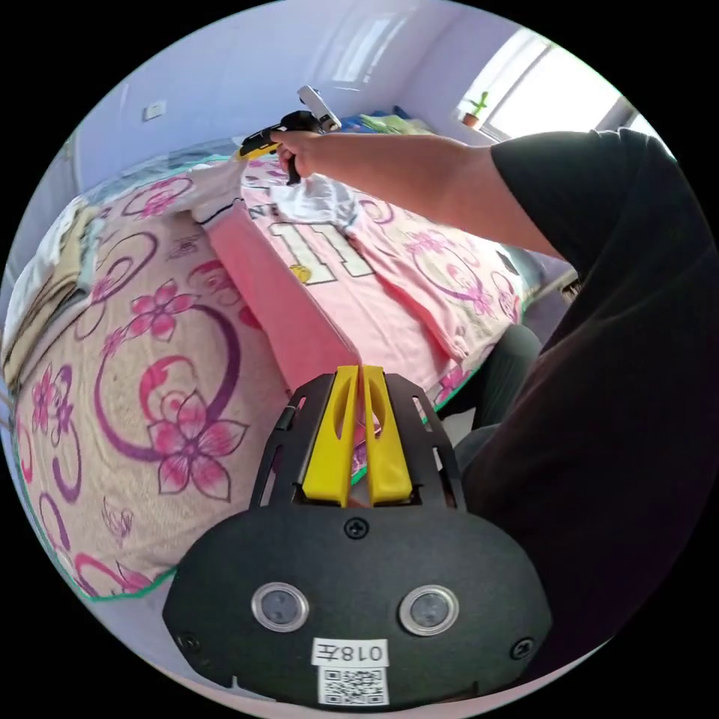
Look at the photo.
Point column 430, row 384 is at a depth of 15.3 inches.
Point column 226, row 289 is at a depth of 12.4 inches.
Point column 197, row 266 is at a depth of 12.5 inches.
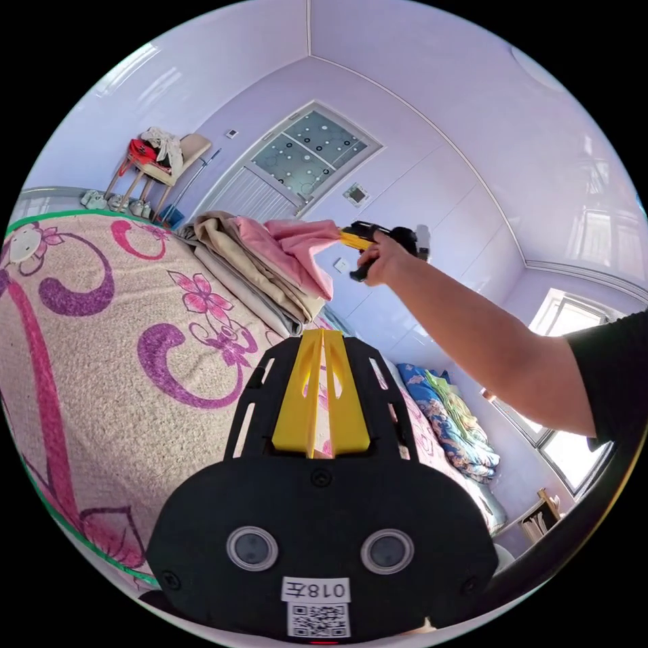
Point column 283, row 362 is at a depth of 3.7 inches.
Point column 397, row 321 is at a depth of 73.7 inches.
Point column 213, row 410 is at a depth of 6.6 inches.
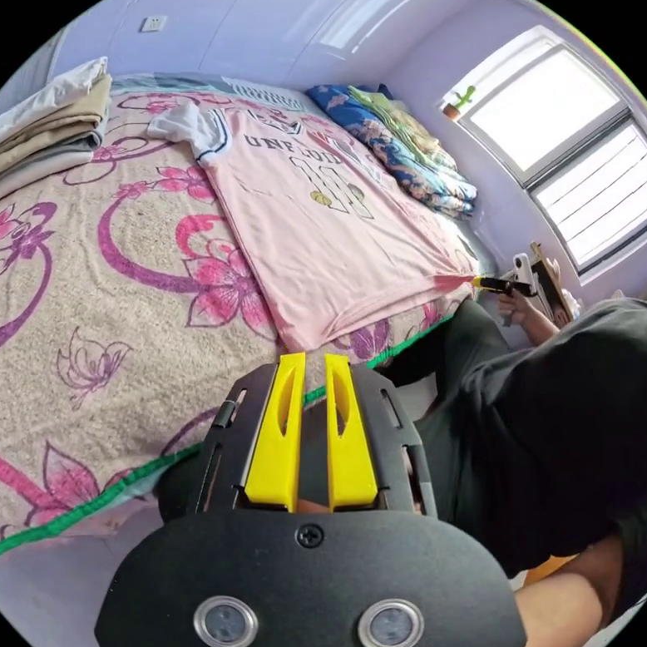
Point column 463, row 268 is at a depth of 33.8 inches.
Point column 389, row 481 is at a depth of 2.3 inches.
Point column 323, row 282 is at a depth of 13.6 inches.
